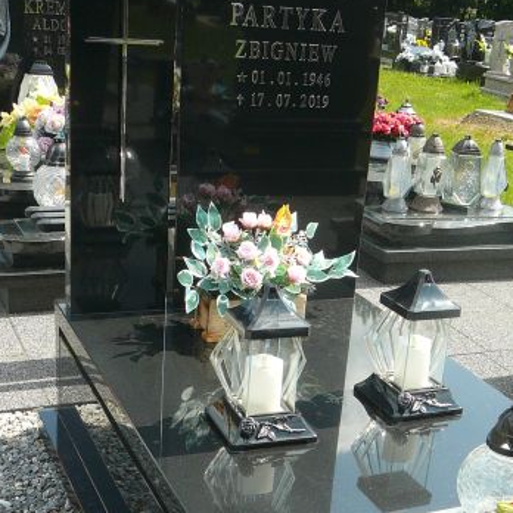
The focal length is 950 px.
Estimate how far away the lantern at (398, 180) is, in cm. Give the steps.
Edges: (399, 137), (396, 213)
Real span ≈ 35.1 cm
Span in pixels = √((399 − 396)² + (213 − 137)²) = 76 px
Depth = focal length × real span / span in pixels = 950 × 35.1 / 76 = 438.8 cm
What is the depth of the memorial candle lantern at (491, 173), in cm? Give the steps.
Edges: (496, 140), (492, 216)
Real span ≈ 36.3 cm
Span in pixels = √((496 − 492)² + (216 − 140)²) = 76 px
Depth = focal length × real span / span in pixels = 950 × 36.3 / 76 = 453.8 cm
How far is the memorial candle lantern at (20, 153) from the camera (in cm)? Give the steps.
Edges: (23, 118), (23, 180)
Real span ≈ 24.5 cm
Span in pixels = 180 − 118 = 62 px
Depth = focal length × real span / span in pixels = 950 × 24.5 / 62 = 375.4 cm
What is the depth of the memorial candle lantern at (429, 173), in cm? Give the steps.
Edges: (432, 134), (426, 214)
Real span ≈ 37.2 cm
Span in pixels = √((432 − 426)² + (214 − 134)²) = 80 px
Depth = focal length × real span / span in pixels = 950 × 37.2 / 80 = 441.8 cm
